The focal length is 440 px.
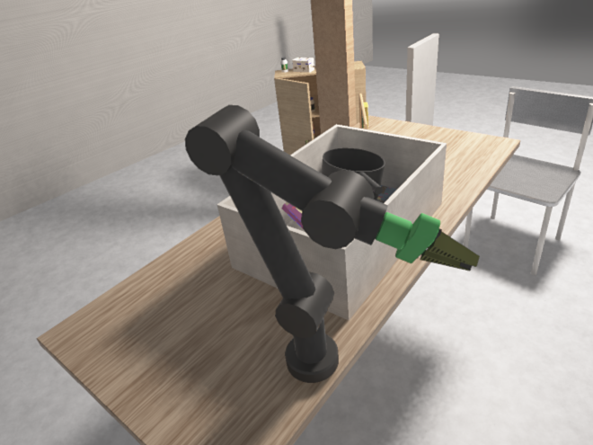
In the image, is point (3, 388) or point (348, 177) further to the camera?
point (3, 388)

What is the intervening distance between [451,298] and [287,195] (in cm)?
183.1

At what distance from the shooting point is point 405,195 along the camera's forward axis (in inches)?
46.00

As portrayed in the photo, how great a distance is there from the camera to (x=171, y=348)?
1067 mm

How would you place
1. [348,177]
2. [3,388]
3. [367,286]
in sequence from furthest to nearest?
[3,388]
[367,286]
[348,177]

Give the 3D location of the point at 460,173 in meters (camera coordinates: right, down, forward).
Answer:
(0.604, -0.179, 1.608)

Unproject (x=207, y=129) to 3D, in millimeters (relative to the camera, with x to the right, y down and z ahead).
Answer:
(-140, -146, 684)

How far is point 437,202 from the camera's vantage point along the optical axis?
55.64 inches

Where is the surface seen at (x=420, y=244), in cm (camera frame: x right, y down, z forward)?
(18.3, 3.1, 64.5)

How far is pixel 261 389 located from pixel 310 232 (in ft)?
1.44

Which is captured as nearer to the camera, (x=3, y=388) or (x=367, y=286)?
(x=367, y=286)

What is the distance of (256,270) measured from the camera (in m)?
1.22

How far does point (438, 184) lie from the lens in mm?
1372

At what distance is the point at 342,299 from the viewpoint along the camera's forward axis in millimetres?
1053

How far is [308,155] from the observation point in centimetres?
144.3

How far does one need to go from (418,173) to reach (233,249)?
558 millimetres

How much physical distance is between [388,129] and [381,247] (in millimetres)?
1029

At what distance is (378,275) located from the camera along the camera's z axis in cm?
116.3

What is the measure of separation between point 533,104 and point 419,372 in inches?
59.64

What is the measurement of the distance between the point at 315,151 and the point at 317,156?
0.081 ft

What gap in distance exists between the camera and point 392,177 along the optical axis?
1.51m

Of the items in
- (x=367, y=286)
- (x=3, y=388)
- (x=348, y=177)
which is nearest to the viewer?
(x=348, y=177)
